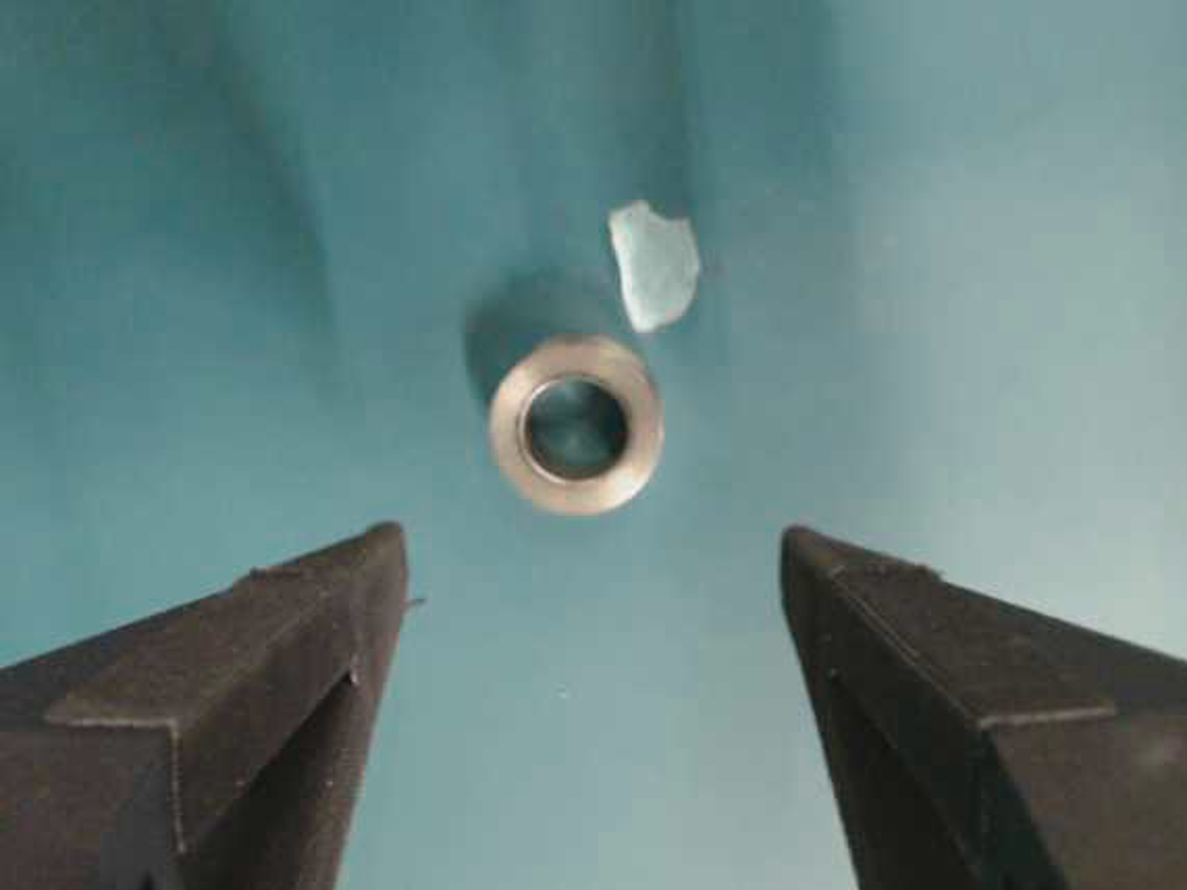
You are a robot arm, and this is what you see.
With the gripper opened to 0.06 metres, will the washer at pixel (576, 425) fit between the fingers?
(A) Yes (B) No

A

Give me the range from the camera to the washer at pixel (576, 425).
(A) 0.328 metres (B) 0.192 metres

B

